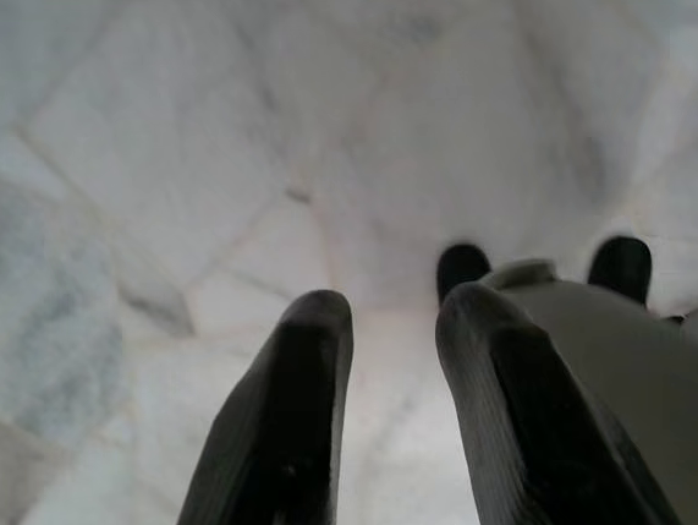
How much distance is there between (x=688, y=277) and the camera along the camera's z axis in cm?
59.3

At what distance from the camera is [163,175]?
64.6cm

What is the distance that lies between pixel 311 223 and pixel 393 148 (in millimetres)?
137

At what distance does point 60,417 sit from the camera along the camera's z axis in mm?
686

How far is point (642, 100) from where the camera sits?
590mm

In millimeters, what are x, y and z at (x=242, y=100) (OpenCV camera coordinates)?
(-132, -200, 627)

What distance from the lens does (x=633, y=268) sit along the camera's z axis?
59.6cm

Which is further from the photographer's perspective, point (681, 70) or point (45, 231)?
point (45, 231)

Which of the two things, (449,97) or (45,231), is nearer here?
(449,97)

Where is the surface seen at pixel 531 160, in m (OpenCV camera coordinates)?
(0.222, -0.124, 0.605)

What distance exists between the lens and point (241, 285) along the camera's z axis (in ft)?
2.123

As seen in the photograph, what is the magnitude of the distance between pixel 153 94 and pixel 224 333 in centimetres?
31.6

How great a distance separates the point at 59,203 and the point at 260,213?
271 mm

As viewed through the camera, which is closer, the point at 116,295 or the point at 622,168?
the point at 622,168

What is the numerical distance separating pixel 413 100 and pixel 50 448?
2.208ft

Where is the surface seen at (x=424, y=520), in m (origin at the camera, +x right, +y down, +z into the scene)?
(0.099, 0.338, 0.642)

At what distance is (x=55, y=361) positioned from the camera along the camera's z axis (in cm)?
68.1

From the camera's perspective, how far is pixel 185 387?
2.187ft

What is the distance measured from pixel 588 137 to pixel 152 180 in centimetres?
54.7

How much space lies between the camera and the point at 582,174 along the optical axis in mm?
601

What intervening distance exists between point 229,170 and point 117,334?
0.266 meters
